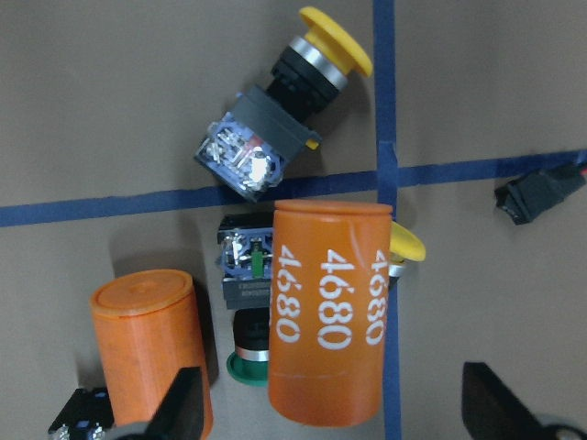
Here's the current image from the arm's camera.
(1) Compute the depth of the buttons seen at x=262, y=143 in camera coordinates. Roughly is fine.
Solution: 18 cm.
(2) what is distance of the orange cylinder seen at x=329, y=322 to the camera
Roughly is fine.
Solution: 14 cm.
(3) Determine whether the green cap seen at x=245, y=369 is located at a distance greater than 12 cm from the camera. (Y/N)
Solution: Y.
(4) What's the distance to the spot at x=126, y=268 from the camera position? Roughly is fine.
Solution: 22 cm.
